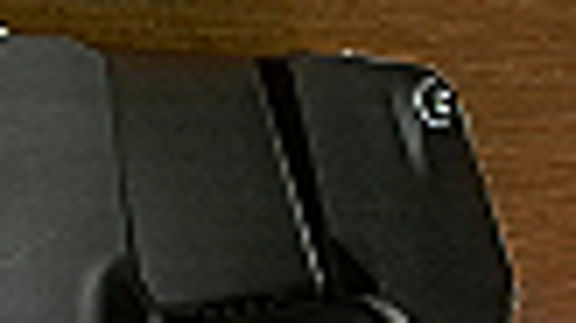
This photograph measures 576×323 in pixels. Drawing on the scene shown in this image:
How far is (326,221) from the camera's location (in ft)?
1.958

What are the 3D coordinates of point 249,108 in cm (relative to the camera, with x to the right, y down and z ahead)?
(-4.0, -5.4, 64.2)

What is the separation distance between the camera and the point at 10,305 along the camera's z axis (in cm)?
44.0

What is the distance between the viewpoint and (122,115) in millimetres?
567

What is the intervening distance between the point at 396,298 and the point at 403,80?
236 mm

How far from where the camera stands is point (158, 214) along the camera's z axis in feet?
1.791

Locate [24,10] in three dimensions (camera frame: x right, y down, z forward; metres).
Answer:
(-0.270, -0.155, 0.623)

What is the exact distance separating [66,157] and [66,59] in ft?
0.283

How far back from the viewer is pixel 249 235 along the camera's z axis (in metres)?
0.584

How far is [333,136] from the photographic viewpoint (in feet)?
2.072

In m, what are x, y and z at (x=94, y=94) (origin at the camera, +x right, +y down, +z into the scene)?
(-0.160, -0.055, 0.512)

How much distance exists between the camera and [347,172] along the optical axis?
62.7 centimetres

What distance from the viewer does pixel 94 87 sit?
0.514m

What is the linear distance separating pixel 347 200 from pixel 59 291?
279 millimetres

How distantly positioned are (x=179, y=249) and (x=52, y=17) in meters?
0.288

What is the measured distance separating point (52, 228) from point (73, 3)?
0.299 meters

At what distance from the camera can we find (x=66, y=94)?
0.500 metres

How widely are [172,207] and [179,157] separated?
0.162ft
